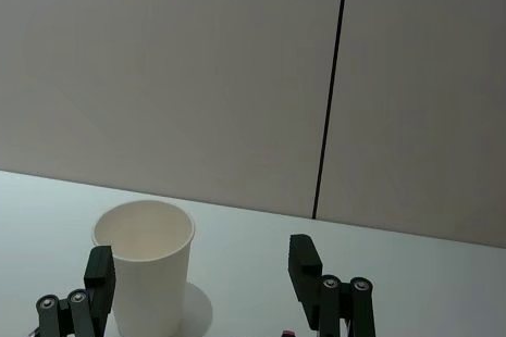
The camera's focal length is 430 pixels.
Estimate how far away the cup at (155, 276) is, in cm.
39.2
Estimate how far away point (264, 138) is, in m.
0.554
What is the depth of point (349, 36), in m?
0.472
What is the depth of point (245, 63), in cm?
52.0
